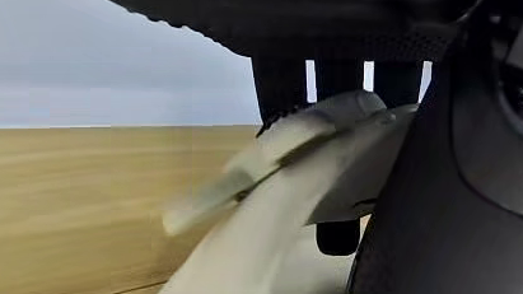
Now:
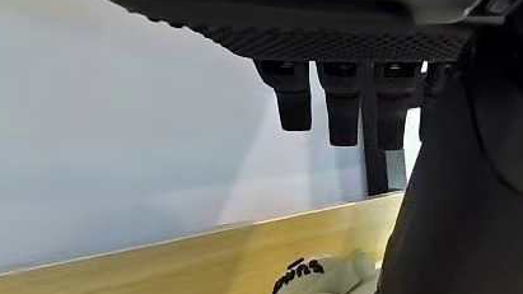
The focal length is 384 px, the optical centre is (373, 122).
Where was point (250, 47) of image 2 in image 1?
on the gripper
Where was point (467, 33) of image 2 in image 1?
on the gripper
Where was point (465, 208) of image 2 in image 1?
on the gripper
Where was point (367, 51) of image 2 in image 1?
on the gripper
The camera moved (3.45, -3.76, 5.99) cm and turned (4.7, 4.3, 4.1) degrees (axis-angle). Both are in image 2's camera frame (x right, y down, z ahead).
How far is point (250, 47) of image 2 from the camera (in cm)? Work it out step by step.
Match in image 1: it moves with the camera, so can't triangulate
Estimated depth ≈ 8.4 cm
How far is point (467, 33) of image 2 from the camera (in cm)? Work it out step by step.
Match in image 1: it moves with the camera, so can't triangulate
Estimated depth ≈ 6.9 cm
